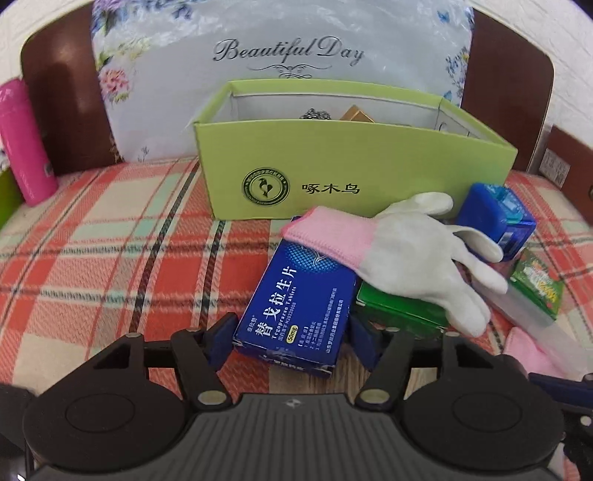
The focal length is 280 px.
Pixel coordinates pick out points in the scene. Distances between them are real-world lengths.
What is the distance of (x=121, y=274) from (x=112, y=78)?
249 millimetres

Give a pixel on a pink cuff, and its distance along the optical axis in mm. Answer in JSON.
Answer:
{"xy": [337, 235], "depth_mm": 176}

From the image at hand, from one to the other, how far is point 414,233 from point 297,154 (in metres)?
0.096

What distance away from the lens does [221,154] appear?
178 mm

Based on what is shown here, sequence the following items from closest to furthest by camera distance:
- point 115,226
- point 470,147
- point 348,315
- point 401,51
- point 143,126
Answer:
point 348,315
point 470,147
point 115,226
point 401,51
point 143,126

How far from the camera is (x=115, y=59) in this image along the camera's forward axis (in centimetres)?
21.4

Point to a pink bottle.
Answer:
(24, 144)

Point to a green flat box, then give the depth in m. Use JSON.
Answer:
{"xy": [404, 315], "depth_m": 0.145}

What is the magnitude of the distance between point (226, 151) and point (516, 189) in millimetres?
379

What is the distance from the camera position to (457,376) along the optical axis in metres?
0.061

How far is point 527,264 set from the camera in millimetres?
177

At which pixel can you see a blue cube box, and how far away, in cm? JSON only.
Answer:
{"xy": [497, 222], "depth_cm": 17.1}

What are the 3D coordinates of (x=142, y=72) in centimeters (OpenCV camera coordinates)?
(-17.5, -20.8, 23.7)

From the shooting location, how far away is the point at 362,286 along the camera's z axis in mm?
158

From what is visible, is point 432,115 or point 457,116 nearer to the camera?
point 457,116

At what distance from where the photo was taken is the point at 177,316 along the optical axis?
16.2 cm

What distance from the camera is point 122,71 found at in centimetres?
22.8

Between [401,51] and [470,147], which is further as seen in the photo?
[401,51]

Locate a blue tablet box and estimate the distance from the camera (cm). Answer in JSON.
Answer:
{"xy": [300, 307], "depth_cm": 14.5}

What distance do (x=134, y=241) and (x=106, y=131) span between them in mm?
207

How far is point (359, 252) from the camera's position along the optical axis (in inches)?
6.56

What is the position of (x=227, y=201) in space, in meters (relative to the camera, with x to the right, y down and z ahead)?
(-0.051, -0.038, 0.207)

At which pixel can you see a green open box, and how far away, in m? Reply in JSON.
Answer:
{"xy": [356, 163], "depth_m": 0.188}
